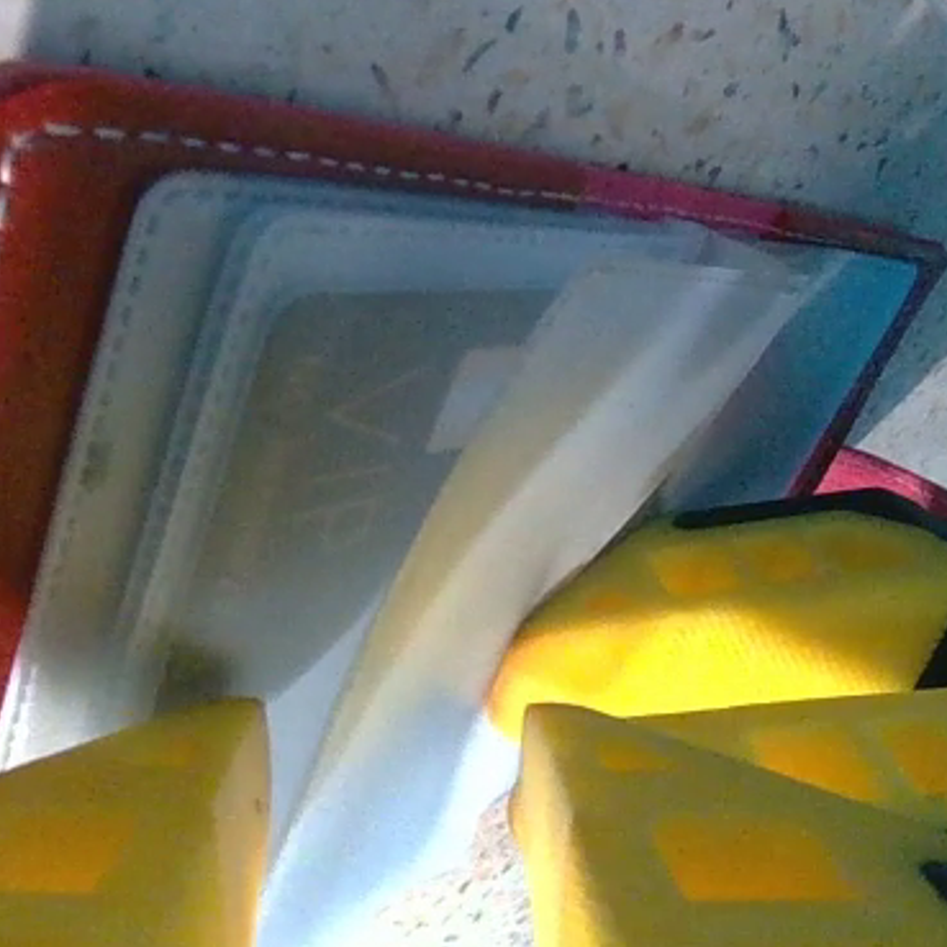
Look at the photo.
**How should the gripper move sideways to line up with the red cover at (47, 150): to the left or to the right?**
left

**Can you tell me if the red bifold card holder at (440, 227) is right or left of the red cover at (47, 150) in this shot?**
right

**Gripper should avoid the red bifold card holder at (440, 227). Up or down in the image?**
down

